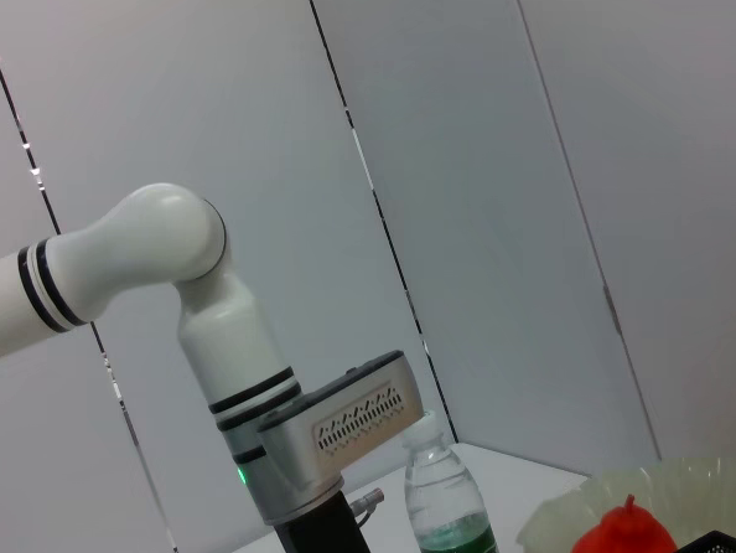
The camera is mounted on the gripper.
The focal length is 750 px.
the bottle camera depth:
58 centimetres
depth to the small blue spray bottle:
small blue spray bottle not found
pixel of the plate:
column 675, row 489
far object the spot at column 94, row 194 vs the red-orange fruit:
the spot at column 94, row 194
